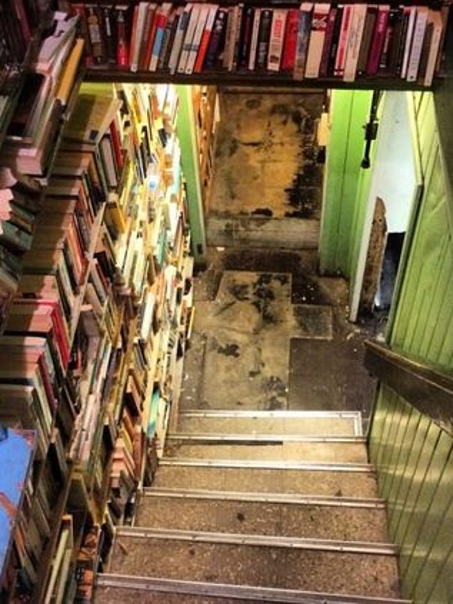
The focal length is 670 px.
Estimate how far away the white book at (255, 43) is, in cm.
240.8
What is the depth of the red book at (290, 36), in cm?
238.5
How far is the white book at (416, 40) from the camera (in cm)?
234.0
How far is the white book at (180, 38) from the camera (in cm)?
243.0
